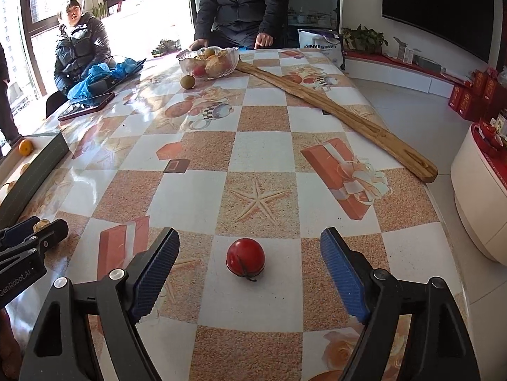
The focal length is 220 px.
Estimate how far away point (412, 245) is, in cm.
12.3
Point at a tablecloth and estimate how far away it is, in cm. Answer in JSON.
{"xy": [261, 156], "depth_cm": 21.0}
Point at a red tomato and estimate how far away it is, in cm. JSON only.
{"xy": [246, 257], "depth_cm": 11.9}
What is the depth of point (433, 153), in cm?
98.9
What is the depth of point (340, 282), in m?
0.080
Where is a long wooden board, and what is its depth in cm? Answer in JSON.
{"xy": [339, 114], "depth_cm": 24.5}
